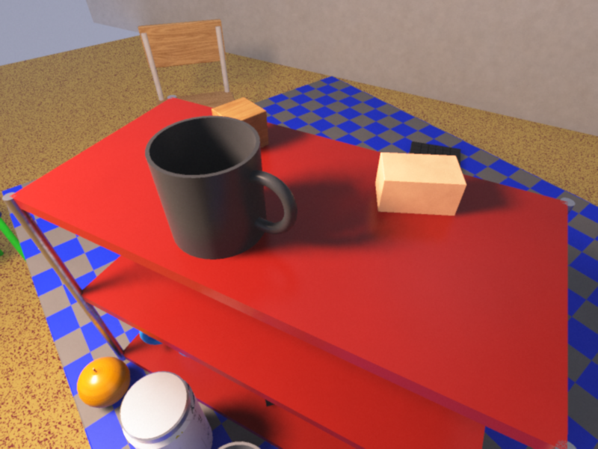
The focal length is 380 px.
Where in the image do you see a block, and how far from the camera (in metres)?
[418, 183], 0.326 metres

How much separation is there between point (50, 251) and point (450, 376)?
424 mm

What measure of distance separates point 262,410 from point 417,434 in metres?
0.247

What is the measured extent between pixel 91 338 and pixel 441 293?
0.591m

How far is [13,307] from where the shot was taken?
5.628 feet

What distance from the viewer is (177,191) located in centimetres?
26.4

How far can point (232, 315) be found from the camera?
1.515ft

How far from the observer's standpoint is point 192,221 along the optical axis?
28.2cm

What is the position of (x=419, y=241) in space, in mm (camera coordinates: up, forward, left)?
(-15, 326, -105)

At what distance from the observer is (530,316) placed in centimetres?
27.3

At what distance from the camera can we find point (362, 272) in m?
0.302

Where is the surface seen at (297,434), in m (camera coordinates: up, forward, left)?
(-0.288, 0.516, 0.002)

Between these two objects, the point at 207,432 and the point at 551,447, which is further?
the point at 207,432

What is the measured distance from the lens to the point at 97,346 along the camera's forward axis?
62.3 cm

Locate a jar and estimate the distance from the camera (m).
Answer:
(164,414), 0.405 m

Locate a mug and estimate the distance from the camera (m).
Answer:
[217, 198], 0.269 m

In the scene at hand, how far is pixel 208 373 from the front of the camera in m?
0.577

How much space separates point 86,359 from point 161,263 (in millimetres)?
420

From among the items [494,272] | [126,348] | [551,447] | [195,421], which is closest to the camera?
[551,447]

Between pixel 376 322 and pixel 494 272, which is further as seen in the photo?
pixel 494 272
